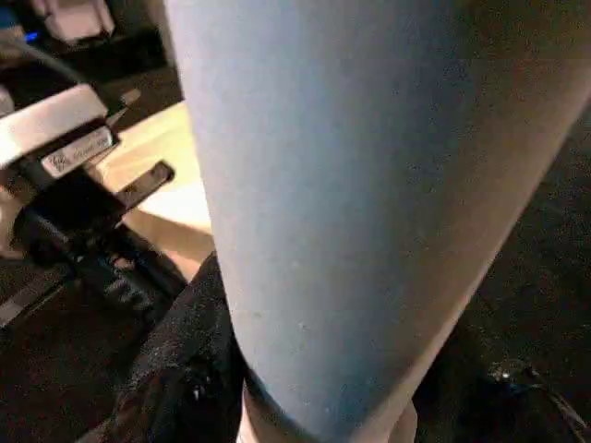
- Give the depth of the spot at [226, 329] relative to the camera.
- 8cm or so.
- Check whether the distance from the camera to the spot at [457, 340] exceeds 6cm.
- Yes
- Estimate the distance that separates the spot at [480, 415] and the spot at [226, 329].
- They're about 5cm apart.
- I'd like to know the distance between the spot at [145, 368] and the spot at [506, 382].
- approx 7cm
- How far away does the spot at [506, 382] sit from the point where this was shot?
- About 7cm from the camera.
